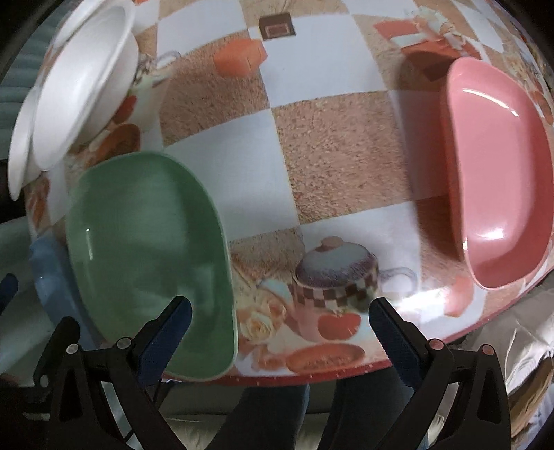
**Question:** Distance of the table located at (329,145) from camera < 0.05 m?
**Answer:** No.

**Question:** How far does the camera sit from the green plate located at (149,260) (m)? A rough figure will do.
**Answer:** Around 0.13 m.

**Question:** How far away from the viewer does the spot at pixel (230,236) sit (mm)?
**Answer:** Around 120 mm.

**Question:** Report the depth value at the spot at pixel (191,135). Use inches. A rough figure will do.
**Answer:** Around 4 in.

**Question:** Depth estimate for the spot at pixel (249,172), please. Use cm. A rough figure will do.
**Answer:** Around 11 cm.

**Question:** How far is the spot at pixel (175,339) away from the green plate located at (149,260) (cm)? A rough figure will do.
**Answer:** Around 7 cm.

